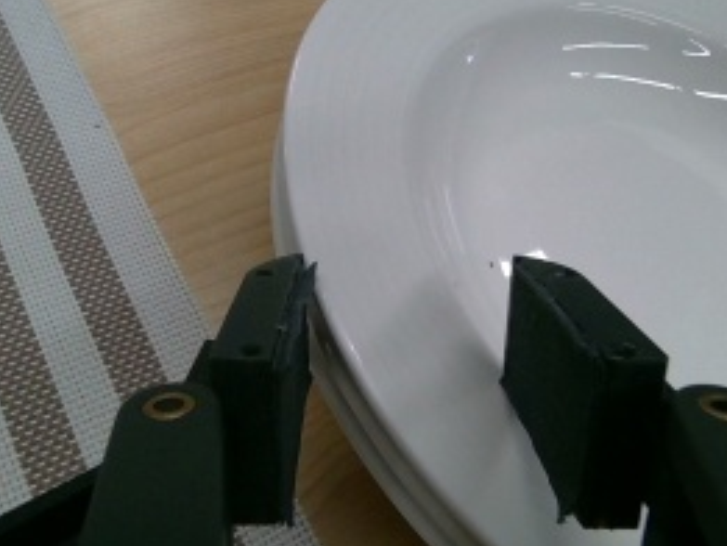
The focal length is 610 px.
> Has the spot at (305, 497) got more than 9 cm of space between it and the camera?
Yes
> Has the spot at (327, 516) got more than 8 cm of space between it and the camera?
Yes
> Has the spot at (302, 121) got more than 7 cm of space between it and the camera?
Yes
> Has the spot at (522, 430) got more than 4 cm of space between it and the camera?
Yes
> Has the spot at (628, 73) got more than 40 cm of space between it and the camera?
No
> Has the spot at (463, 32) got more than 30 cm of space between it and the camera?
No
